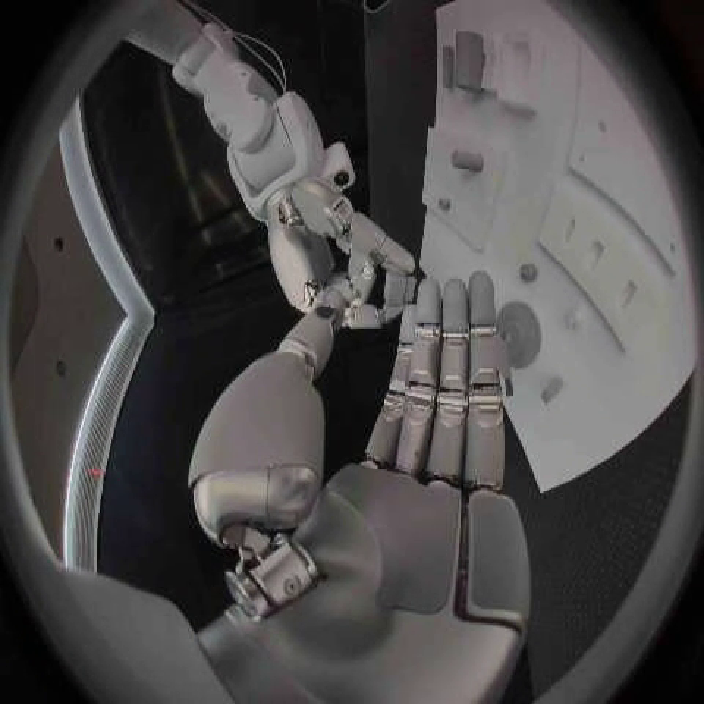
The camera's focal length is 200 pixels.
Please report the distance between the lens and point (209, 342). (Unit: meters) It's about 1.024 meters away.
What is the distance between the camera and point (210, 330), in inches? Roughly 42.6 inches.
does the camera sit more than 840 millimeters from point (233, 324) Yes.
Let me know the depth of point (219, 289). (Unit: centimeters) 134.2 centimeters, roughly.
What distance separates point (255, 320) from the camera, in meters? It's 1.102 meters away.
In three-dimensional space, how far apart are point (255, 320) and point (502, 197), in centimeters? Around 120.8 centimeters.
